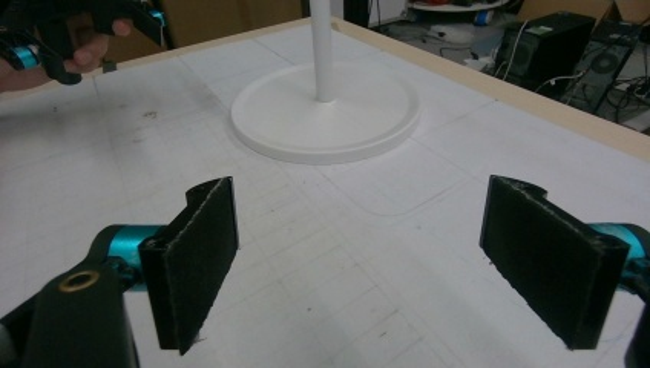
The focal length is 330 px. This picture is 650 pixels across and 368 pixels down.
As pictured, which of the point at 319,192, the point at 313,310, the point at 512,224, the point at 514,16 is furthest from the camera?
the point at 514,16

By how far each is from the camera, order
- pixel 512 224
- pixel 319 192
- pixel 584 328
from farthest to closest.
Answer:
pixel 319 192 → pixel 512 224 → pixel 584 328

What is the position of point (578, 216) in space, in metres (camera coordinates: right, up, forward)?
(0.178, -0.023, 0.232)

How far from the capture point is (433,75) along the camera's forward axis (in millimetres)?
423

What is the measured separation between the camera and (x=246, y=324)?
187 millimetres

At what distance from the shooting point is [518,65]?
139.1 centimetres

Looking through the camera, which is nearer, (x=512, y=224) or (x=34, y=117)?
(x=512, y=224)

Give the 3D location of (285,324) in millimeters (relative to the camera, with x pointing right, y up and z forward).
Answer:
(-22, -78, 185)

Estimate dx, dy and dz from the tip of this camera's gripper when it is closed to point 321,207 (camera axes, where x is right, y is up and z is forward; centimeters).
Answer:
(-1.2, -1.2, 14.3)

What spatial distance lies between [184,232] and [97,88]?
499 mm

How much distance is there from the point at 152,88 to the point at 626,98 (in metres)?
1.962

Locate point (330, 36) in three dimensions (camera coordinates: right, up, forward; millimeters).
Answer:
(5, 143, 323)

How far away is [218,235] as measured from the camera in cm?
8.7

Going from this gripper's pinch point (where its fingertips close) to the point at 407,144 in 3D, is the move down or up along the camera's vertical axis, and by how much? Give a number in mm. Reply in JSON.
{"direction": "up", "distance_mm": 43}

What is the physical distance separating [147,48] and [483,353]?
2.026 m

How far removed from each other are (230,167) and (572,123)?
1.082 ft

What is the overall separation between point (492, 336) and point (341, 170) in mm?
164

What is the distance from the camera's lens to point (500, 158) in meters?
0.288

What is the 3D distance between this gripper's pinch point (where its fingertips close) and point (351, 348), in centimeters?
10.0

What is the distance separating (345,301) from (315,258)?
37mm

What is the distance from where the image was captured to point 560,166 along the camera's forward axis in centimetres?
27.4

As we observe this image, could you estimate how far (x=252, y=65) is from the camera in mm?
485

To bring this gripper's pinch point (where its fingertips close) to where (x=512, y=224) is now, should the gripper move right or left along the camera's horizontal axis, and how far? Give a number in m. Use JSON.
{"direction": "right", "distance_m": 0.041}

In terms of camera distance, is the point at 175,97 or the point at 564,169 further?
the point at 175,97

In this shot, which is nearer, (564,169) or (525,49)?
(564,169)

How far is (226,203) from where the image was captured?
0.307 feet

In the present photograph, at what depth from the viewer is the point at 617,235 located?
72mm
